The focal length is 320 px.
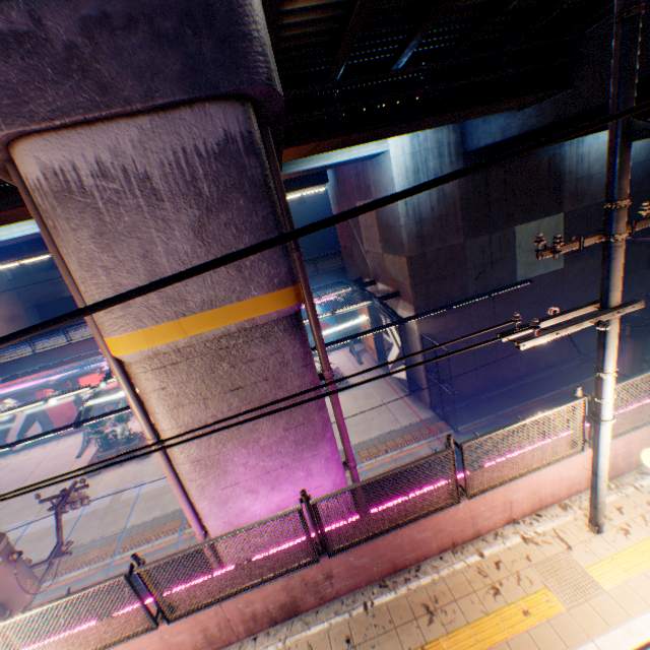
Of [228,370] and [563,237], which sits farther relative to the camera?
[563,237]

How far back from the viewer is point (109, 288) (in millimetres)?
4875

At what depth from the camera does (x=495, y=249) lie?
17.0 m

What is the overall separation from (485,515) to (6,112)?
30.5 feet

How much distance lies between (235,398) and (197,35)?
5355 millimetres

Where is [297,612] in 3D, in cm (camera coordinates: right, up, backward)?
(-47, -483, -545)

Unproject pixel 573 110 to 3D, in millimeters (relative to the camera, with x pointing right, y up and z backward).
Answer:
(7712, 6671, -10094)

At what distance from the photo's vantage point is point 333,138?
29.0ft

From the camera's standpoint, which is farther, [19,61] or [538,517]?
[538,517]

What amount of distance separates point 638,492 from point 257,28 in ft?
32.7

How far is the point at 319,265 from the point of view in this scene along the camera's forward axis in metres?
37.4

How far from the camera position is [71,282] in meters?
5.13

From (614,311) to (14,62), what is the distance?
7.93m

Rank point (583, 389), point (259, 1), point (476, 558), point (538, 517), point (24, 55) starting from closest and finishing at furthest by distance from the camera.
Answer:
point (24, 55) < point (259, 1) < point (476, 558) < point (538, 517) < point (583, 389)

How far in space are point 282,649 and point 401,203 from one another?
15405 mm

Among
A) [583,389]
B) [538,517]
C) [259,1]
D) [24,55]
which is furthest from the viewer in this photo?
[583,389]

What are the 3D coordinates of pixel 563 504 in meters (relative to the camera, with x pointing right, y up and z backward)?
(4.50, -3.39, -6.14)

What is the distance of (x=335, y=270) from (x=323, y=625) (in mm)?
24403

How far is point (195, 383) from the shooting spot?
5.64 meters

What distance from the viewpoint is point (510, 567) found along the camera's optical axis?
5.42 meters

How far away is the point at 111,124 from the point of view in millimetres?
4324

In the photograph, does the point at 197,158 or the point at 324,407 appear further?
the point at 324,407

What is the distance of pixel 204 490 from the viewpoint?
629 centimetres
